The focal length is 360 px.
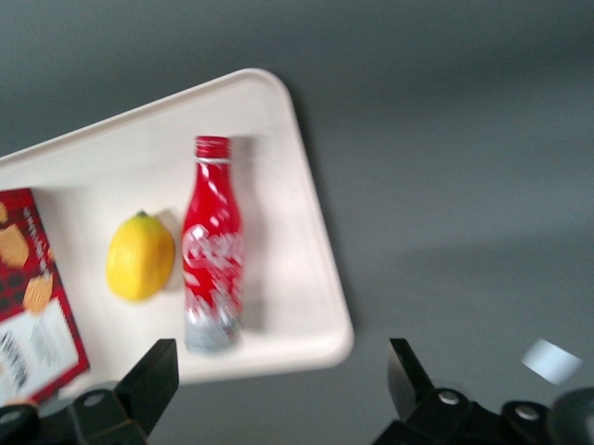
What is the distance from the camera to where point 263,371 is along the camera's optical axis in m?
0.36

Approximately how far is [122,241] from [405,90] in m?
0.27

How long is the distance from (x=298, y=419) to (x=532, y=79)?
1.224 feet

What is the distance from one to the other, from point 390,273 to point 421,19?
211mm

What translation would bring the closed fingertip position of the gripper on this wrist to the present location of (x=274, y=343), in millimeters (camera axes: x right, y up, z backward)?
(-17, -66, -197)

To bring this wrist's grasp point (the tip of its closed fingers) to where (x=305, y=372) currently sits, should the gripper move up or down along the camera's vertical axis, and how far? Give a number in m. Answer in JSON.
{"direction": "down", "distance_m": 0.095}

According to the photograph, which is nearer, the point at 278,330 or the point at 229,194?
the point at 229,194

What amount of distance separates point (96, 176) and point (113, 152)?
0.03 metres

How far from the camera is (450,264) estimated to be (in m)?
0.31

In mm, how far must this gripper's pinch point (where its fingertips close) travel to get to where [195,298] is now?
169

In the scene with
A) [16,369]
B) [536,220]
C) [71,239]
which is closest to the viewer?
[536,220]

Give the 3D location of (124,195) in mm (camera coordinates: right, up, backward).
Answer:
(-175, 28, -354)

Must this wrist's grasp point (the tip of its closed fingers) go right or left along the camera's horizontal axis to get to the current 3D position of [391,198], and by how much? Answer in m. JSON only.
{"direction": "right", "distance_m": 0.087}

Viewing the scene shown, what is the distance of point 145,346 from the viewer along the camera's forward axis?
1.250ft

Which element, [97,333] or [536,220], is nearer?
[536,220]

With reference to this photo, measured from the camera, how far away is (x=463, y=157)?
292mm

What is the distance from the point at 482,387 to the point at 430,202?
17.6cm

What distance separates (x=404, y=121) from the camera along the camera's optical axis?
0.971 ft

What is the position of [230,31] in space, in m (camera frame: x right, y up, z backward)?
(-0.061, 0.167, -0.308)

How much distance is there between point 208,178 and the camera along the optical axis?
296mm

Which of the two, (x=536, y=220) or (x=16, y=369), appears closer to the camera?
(x=536, y=220)

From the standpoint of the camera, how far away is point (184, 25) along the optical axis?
1.032 feet

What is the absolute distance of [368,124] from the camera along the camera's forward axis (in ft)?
0.99

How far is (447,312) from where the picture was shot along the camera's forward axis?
1.039 feet

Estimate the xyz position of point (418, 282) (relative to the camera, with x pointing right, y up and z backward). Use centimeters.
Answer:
(10.4, -5.3, -31.7)

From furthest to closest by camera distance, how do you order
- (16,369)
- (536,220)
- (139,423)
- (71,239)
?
(71,239), (16,369), (536,220), (139,423)

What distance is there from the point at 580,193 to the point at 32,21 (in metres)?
0.51
